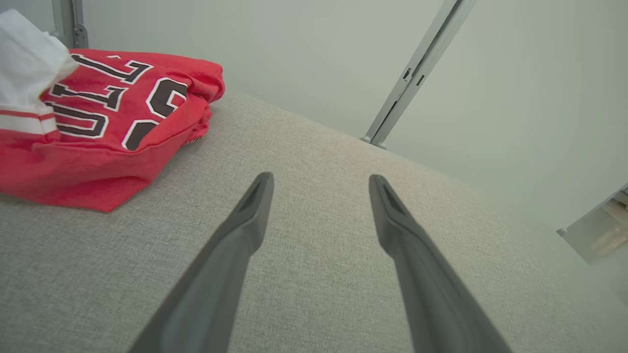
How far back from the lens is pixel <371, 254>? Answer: approximately 25.6 centimeters
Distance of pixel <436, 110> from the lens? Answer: approximately 80.9 centimeters
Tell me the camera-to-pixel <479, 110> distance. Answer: approximately 80.1 centimeters
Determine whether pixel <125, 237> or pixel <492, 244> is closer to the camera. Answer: pixel <125, 237>
